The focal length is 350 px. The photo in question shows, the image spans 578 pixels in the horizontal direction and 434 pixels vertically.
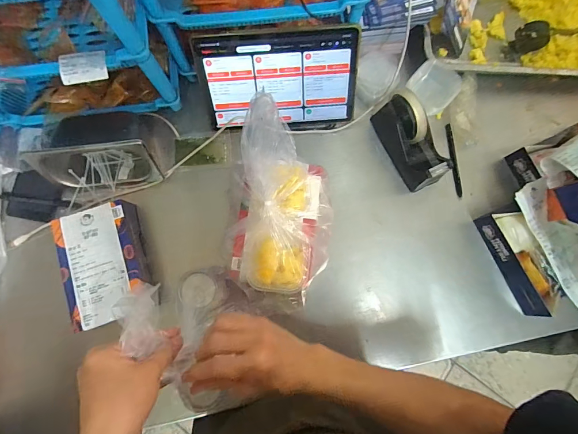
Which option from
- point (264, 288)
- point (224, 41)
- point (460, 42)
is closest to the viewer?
point (264, 288)

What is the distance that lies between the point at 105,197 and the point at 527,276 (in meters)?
0.697

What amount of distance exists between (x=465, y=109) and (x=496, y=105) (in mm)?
65

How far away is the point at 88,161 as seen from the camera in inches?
23.54

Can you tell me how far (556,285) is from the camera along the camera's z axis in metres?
0.535

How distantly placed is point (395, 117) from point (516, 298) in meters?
0.363

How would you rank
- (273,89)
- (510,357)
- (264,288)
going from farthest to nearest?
(510,357) > (273,89) > (264,288)

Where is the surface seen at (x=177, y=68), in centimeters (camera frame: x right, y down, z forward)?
(-18.7, -25.0, 57.0)

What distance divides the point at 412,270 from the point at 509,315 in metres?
0.177

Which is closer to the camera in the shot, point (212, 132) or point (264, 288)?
point (264, 288)

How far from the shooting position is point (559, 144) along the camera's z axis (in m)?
0.548

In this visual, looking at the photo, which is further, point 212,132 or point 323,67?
point 212,132

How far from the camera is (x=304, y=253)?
44.4 centimetres

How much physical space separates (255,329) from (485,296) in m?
0.445

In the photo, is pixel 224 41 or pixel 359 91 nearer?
pixel 224 41

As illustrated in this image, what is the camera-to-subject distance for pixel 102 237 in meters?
0.539

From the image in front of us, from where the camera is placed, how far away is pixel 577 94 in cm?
61.7

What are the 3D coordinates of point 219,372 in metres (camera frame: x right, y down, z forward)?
(-0.068, 0.152, 0.351)

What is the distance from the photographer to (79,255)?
1.760 feet

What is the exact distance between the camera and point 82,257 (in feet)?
1.757

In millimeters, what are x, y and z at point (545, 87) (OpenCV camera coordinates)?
(468, -236, 607)

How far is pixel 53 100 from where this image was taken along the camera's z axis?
1.895 feet

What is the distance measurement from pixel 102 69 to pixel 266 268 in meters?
0.336
